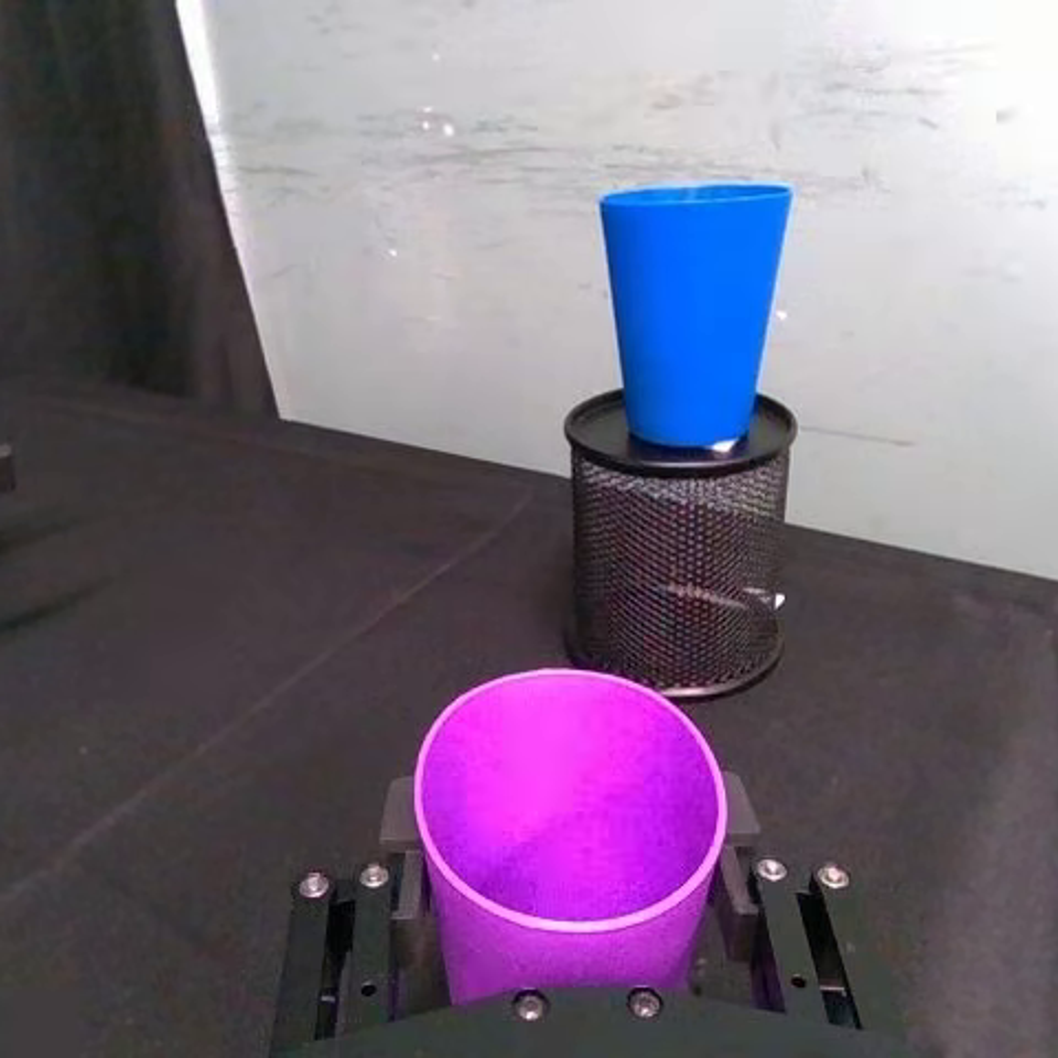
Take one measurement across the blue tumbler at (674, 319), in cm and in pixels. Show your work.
Real size ≈ 5.1 cm
Endpoints: (613, 319), (770, 319)
Apparent size = 770 - 613 = 157 px
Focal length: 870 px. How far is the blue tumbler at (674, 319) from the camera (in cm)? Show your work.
Depth = focal length × real size / apparent size = 870 × 5.1 / 157 = 28.3 cm
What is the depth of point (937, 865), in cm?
25.4
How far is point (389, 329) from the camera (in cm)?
93.8
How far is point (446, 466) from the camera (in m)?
0.552
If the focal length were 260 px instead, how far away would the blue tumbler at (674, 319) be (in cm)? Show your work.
Depth = focal length × real size / apparent size = 260 × 5.1 / 157 = 8.4 cm
